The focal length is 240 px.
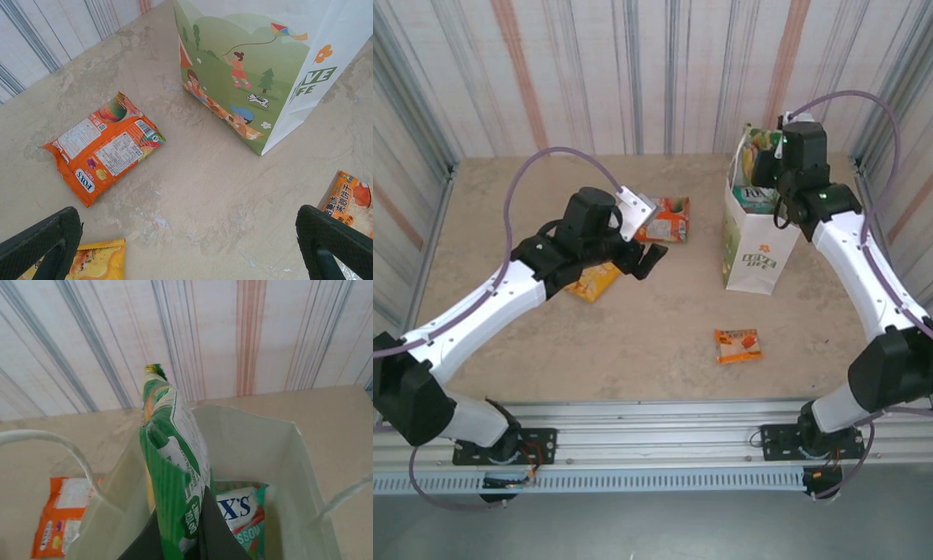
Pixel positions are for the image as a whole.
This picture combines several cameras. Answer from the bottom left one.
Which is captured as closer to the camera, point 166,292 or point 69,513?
point 166,292

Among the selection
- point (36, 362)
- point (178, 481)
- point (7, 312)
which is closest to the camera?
point (178, 481)

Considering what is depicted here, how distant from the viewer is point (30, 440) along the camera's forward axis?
0.54 meters

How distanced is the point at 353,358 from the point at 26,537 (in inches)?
26.67

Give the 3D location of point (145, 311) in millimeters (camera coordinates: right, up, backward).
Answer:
(-63, 170, -366)

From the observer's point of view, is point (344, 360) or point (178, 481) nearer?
point (178, 481)

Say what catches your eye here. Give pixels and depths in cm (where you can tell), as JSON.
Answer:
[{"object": "teal packet", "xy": [241, 513]}, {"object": "paper bag", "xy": [259, 450]}, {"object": "green packet", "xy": [171, 456], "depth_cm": 7.1}]

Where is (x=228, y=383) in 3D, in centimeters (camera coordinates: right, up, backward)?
(8.8, 7.7, -49.2)

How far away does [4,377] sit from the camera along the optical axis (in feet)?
1.55

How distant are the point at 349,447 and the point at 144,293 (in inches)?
16.89

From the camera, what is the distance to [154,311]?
367mm

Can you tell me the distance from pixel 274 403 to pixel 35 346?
1.556ft

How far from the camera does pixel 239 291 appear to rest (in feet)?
1.13

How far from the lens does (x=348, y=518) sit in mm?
354

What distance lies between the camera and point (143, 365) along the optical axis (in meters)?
0.45

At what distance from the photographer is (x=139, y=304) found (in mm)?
357

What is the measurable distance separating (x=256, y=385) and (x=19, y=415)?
56.6 cm

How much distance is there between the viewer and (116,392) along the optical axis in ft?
1.68
